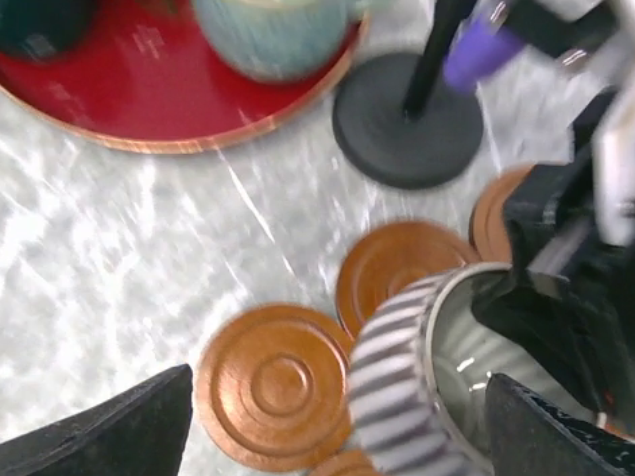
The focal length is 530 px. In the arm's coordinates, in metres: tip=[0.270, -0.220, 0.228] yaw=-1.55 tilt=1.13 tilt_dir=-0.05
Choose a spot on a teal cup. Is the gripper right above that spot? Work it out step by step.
Teal cup: pixel (24, 24)
Where the gripper would land: (306, 420)
Error right in the picture: about -0.192 m
Error up in the picture: about 0.243 m
Picture right, in the arm's axes = (cos(yaw), sin(yaw)) = (cos(-1.55), sin(-1.55)) = (0.021, -1.000)
Picture up, in the arm's axes = (-sin(yaw), cos(yaw)) = (1.000, 0.021)
Move = error right * picture right + error up * picture up = -0.192 * (0.021, -1.000) + 0.243 * (1.000, 0.021) = (0.239, 0.197) m
New position = tip + move = (0.270, -0.220) + (0.239, 0.197) = (0.509, -0.023) m
Distance to move = sqrt(0.239^2 + 0.197^2) = 0.310 m
Lined up (within 0.02 m)? 0.310 >= 0.02, so no
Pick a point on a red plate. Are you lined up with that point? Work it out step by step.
Red plate: pixel (143, 85)
Where the gripper would land: (306, 420)
Error right in the picture: about -0.125 m
Error up in the picture: about 0.232 m
Picture right, in the arm's axes = (cos(yaw), sin(yaw)) = (cos(-1.55), sin(-1.55)) = (0.021, -1.000)
Picture up, in the arm's axes = (-sin(yaw), cos(yaw)) = (1.000, 0.021)
Move = error right * picture right + error up * picture up = -0.125 * (0.021, -1.000) + 0.232 * (1.000, 0.021) = (0.229, 0.130) m
New position = tip + move = (0.270, -0.220) + (0.229, 0.130) = (0.499, -0.090) m
Distance to move = sqrt(0.229^2 + 0.130^2) = 0.263 m
Lined up (within 0.02 m)? 0.263 >= 0.02, so no
